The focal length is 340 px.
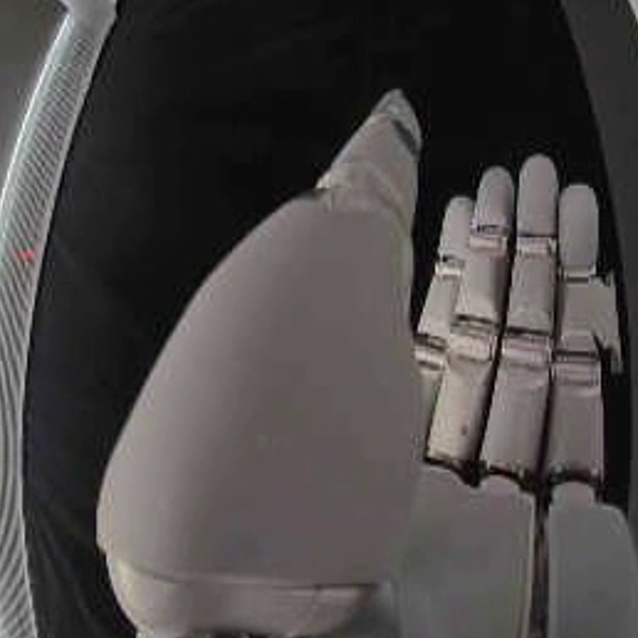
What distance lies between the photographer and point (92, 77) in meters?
1.212

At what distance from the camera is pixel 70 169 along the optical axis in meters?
1.160

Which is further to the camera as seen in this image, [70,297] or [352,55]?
[70,297]

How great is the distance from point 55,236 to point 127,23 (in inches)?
32.81

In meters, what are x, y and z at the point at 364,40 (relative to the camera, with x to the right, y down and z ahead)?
(0.100, -0.531, 0.683)

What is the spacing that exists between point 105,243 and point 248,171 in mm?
566

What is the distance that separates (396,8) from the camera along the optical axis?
2.147 ft

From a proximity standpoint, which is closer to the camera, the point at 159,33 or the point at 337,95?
the point at 337,95

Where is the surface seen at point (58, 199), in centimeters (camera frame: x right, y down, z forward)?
(-113.4, -36.6, 117.1)

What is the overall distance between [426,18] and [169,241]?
2.573 feet

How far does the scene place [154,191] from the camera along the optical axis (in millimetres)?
894

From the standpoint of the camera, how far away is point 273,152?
2.449 feet

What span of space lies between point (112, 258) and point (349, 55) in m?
0.832

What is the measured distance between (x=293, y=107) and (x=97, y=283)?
74.9cm

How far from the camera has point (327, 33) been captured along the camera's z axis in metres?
0.733

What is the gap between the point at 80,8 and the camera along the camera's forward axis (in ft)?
3.416

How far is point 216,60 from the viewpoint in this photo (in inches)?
34.57

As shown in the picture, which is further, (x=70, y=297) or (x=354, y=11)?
(x=70, y=297)

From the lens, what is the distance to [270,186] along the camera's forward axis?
0.735 meters

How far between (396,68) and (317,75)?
0.663 ft

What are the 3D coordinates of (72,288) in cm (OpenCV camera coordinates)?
(-86.5, -5.9, 101.2)
